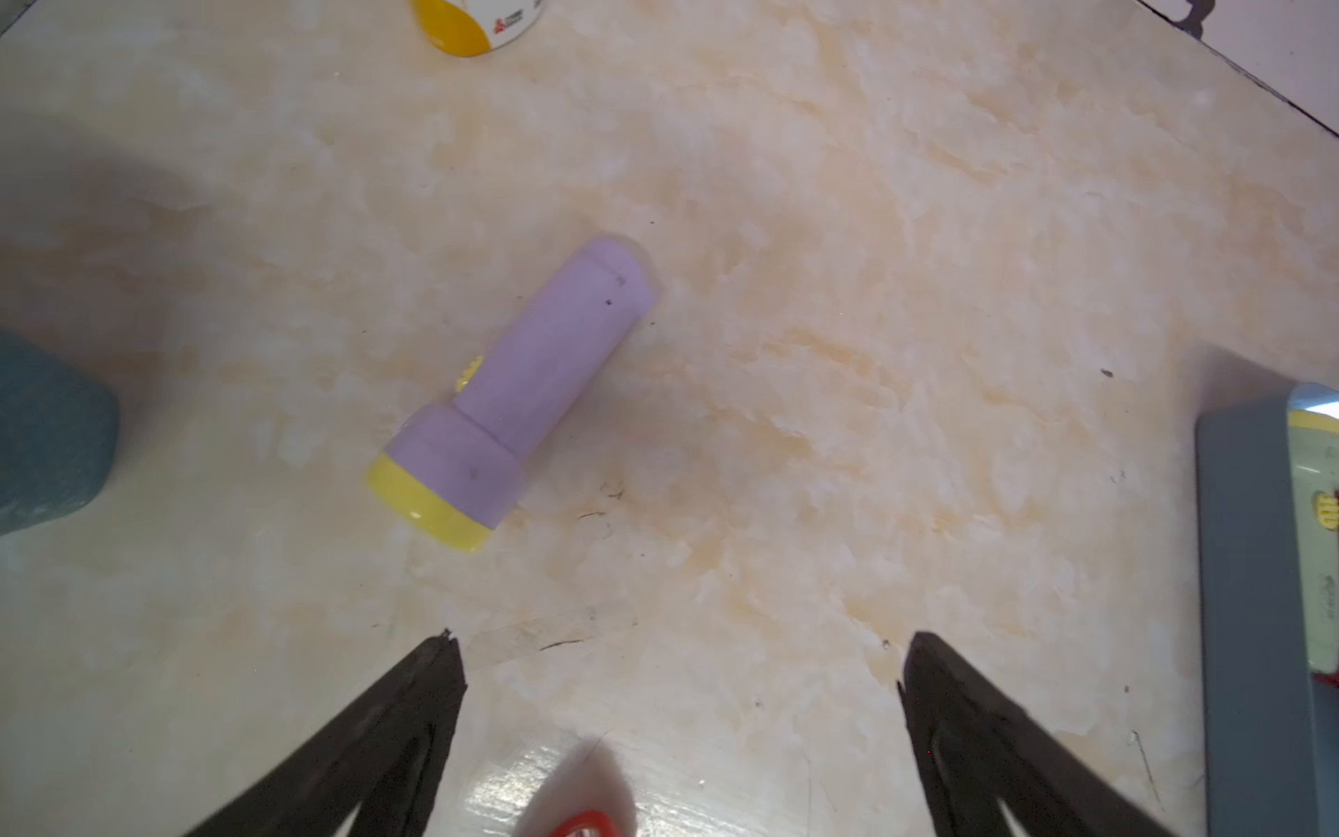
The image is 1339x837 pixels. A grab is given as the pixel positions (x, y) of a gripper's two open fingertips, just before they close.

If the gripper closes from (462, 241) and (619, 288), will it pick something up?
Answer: No

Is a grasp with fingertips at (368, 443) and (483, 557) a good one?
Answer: No

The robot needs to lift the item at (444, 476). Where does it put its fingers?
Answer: [[476, 343], [593, 428]]

